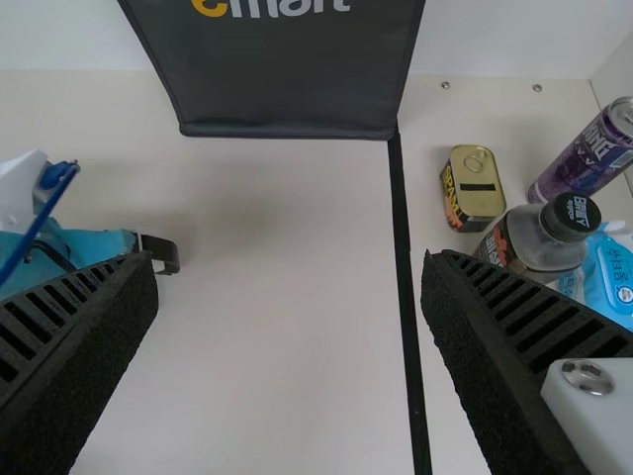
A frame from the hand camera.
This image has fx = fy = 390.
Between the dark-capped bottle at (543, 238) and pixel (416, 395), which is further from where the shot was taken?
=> Pixel (416, 395).
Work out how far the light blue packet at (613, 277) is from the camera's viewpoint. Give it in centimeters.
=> 37.4 cm.
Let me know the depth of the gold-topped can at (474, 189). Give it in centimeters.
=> 46.5 cm.
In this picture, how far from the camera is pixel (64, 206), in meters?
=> 0.495 m.
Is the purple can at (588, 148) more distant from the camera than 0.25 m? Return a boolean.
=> True
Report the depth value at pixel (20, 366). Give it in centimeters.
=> 6.7 cm.
